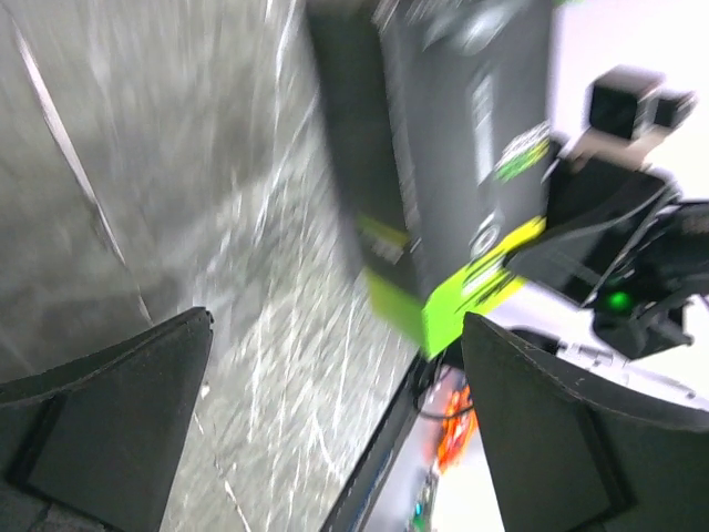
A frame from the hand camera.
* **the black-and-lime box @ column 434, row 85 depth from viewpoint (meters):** 0.167
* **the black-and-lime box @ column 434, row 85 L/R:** right
